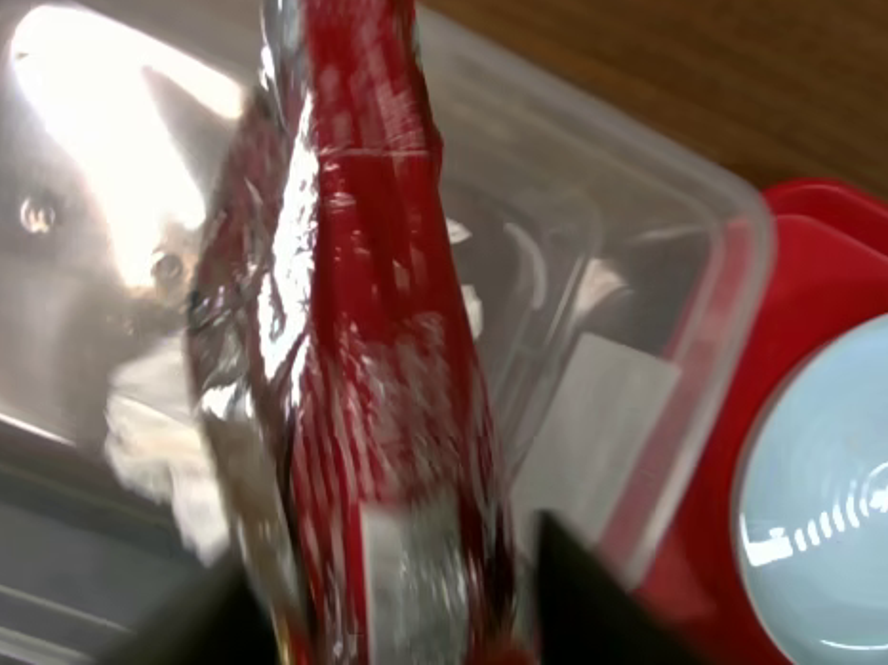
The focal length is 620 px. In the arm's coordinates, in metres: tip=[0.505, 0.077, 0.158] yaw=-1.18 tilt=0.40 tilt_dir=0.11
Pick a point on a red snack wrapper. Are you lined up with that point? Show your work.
Red snack wrapper: pixel (342, 408)
Where the gripper would land: (406, 542)
Offset right in the picture ≈ -0.009 m
Offset up in the picture ≈ 0.024 m
Picture right, in the arm's axes = (cos(yaw), sin(yaw)) = (cos(-1.18), sin(-1.18)) = (0.381, -0.925)
Picture up, in the arm's axes = (-sin(yaw), cos(yaw)) = (0.925, 0.381)
Move = offset right × picture right + offset up × picture up = -0.009 × (0.381, -0.925) + 0.024 × (0.925, 0.381) = (0.019, 0.017) m
Target = tip + move = (0.505, 0.077) + (0.019, 0.017) = (0.524, 0.094) m
Distance to move = √(0.019² + 0.017²) = 0.025 m
Lined up (within 0.02 m)? 0.025 ≥ 0.02, so no
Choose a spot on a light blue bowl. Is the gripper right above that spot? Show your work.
Light blue bowl: pixel (879, 492)
Where the gripper would land: (406, 542)
Offset right in the picture ≈ 0.244 m
Offset up in the picture ≈ -0.057 m, ignoring height (the point only appears above the landing spot because of the viewpoint)
Picture right, in the arm's axes = (cos(yaw), sin(yaw)) = (cos(-1.18), sin(-1.18)) = (0.381, -0.925)
Picture up, in the arm's axes = (-sin(yaw), cos(yaw)) = (0.925, 0.381)
Move = offset right × picture right + offset up × picture up = 0.244 × (0.381, -0.925) + (-0.057) × (0.925, 0.381) = (0.040, -0.247) m
Target = tip + move = (0.505, 0.077) + (0.040, -0.247) = (0.545, -0.170) m
Distance to move = √(0.040² + (-0.247)²) = 0.250 m
Lined up (within 0.02 m)? 0.250 ≥ 0.02, so no
